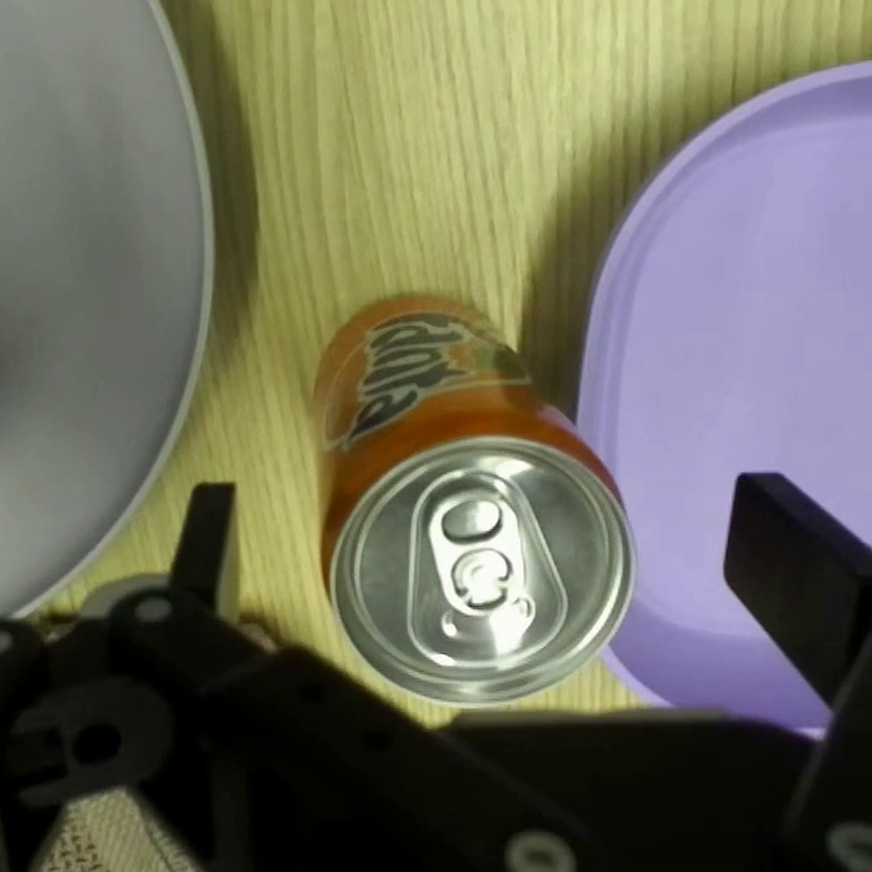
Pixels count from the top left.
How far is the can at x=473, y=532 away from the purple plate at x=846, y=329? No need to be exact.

16 centimetres

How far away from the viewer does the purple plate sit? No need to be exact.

25 centimetres

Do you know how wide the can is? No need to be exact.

5 centimetres

